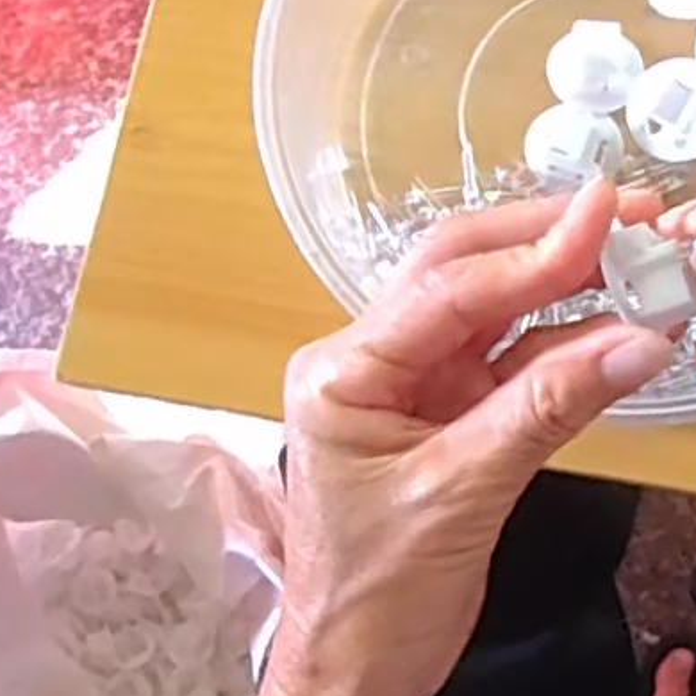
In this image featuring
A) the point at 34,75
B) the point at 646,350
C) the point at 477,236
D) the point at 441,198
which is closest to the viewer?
the point at 646,350

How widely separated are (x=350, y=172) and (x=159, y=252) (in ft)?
0.241

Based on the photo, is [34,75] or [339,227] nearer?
[339,227]

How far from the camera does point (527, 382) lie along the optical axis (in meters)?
0.235

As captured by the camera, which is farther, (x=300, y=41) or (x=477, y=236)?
(x=300, y=41)

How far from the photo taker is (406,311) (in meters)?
0.236

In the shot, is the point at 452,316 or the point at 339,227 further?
the point at 339,227

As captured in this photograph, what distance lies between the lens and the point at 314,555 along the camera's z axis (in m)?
0.245

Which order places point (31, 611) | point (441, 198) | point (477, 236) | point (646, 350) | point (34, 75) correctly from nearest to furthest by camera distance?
1. point (646, 350)
2. point (477, 236)
3. point (441, 198)
4. point (31, 611)
5. point (34, 75)

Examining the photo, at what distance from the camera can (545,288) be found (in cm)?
22.8

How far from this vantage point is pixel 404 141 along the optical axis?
0.360 meters

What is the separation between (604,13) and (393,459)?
207mm

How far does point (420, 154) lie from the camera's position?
35.8 cm

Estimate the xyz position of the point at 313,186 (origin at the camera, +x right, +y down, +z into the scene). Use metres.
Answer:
(-0.012, -0.057, 0.359)

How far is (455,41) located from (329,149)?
0.061m

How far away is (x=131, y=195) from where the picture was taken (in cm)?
37.0

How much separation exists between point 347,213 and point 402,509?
145 mm

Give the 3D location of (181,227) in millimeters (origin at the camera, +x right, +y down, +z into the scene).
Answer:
(-59, -43, 364)

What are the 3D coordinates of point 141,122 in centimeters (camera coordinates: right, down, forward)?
(-7.6, -8.3, 37.7)

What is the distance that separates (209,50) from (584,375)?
214 millimetres

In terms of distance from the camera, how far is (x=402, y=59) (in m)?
0.368

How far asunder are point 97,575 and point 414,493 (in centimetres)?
54.8

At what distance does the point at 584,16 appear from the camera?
36.1cm
